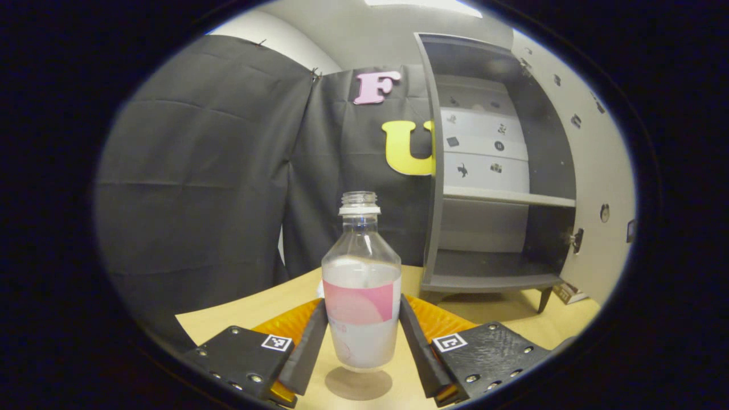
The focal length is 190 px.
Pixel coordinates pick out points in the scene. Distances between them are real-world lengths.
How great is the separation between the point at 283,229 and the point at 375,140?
2.495 feet

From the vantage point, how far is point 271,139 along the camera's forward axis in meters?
0.832

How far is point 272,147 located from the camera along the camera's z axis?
33.45 inches

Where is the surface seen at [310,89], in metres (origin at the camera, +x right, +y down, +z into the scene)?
(-0.379, -0.961, 0.998)

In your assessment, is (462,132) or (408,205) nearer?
(462,132)

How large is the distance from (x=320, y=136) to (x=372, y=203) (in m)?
0.944

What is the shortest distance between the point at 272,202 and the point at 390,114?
82.4 cm

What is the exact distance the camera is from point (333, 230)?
94.4 cm

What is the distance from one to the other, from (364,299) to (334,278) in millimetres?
25

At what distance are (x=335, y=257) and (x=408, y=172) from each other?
2.344 ft

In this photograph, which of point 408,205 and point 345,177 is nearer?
point 408,205

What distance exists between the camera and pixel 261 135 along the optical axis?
77.0cm

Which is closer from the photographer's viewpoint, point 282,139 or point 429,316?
point 429,316

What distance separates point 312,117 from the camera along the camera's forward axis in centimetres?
94.6

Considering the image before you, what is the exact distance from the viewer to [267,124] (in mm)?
787

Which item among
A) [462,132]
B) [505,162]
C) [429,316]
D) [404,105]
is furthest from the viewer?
[404,105]

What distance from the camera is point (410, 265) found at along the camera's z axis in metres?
0.788

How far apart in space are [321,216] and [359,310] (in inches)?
34.42

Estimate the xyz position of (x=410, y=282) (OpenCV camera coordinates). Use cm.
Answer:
(16.5, 30.2, 58.1)

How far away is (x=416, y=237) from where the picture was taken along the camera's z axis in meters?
0.775

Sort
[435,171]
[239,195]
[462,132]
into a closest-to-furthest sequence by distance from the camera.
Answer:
[435,171]
[462,132]
[239,195]

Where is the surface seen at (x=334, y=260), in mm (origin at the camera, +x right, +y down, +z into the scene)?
(-21, 41, 119)

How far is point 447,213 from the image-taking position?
574 millimetres
